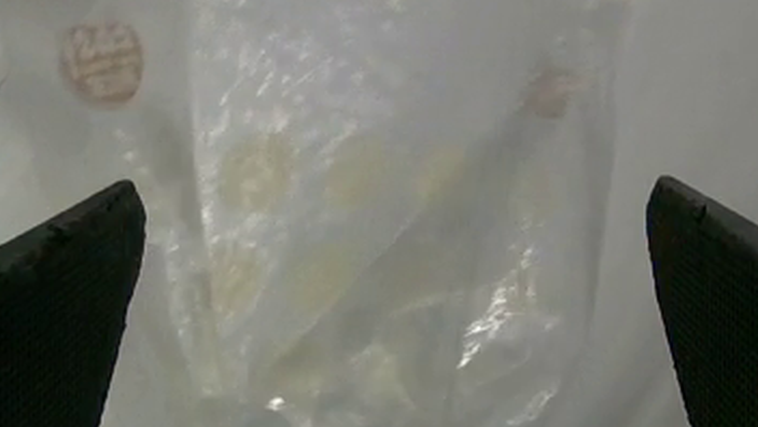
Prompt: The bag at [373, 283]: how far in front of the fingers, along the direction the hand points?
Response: 7.0cm

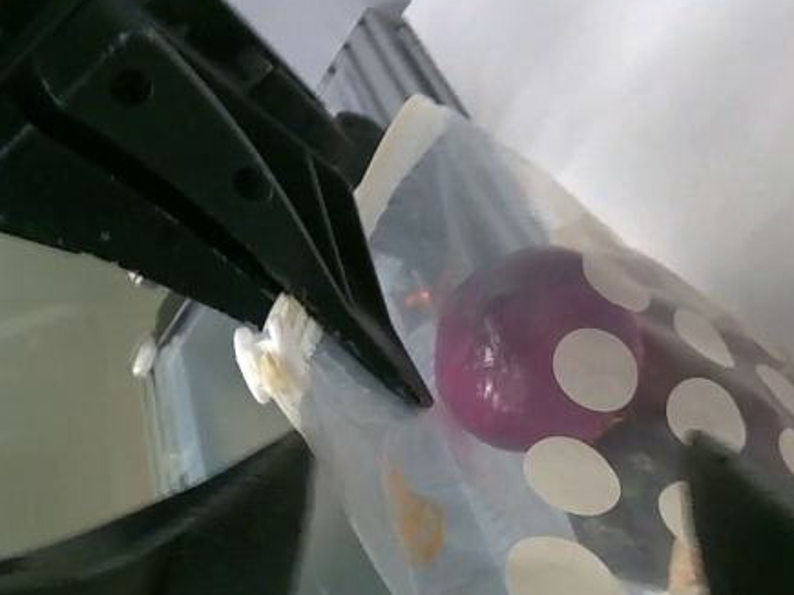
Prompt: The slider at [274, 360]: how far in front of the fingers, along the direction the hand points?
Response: 4.0cm

